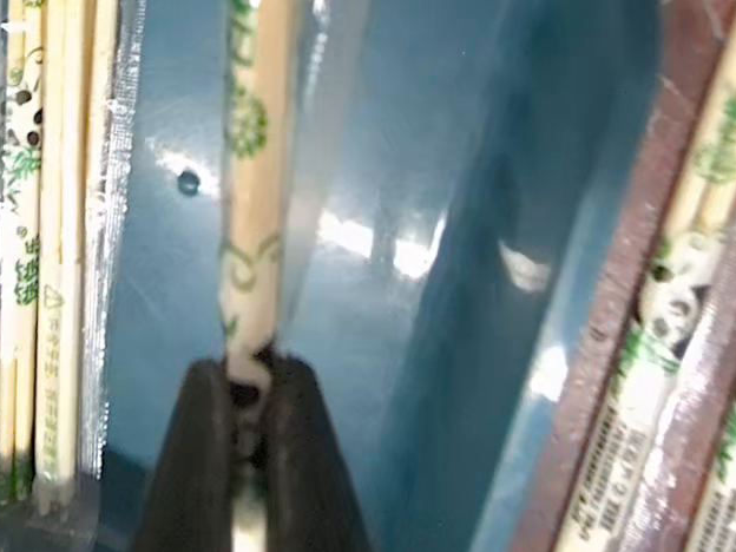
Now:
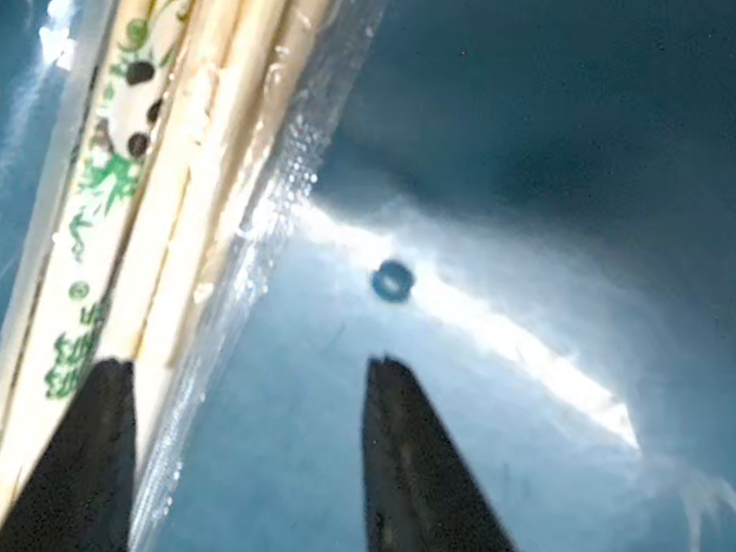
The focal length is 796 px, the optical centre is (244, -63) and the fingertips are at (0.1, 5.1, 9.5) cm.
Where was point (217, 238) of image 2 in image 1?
[90, 182]
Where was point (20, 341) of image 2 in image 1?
out of view
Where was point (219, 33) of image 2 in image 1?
[60, 65]
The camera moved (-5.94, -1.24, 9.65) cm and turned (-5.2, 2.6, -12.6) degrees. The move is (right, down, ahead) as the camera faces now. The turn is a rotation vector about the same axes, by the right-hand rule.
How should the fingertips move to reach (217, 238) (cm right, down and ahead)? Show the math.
Same point in image 1: (90, 182)
Lens distortion: small
Without the rotation = (90, 182) rotated by (5.2, -2.6, 12.6) degrees = (15, 65)
Parallax in x = 15 − 217 = -202 px
Pixels from centre = 15 − 244 = -229 px
Depth = (focal length × move right − pixels from centre × move ahead) ÷ parallax = (796 × (-5.94) − (-229) × 9.65) ÷ (-202) = (-4728.24 − (-2209.85)) ÷ (-202) = -2518.39 ÷ (-202) = 12.5 cm
Right of the camera ≈ -0.4 cm
Down from the camera ≈ 4.4 cm
Offset = (right, down, depth) − fingertips = (-0.4, 4.4, 12.5) − (0.1, 5.1, 9.5) = (-0.5, -0.7, 3.0) cm
Between the fingers? no
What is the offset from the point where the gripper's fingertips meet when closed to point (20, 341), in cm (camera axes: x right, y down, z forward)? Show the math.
Same point in image 1: out of view, so can't triangulate
Depth ≈ 13.7 cm
Right of the camera ≈ -3.9 cm
Down from the camera ≈ 6.5 cm
Offset = (right, down, depth) − fingertips = (-3.9, 6.5, 13.7) − (0.1, 5.1, 9.5) = (-4.0, 1.4, 4.2) cm
Between the fingers? no
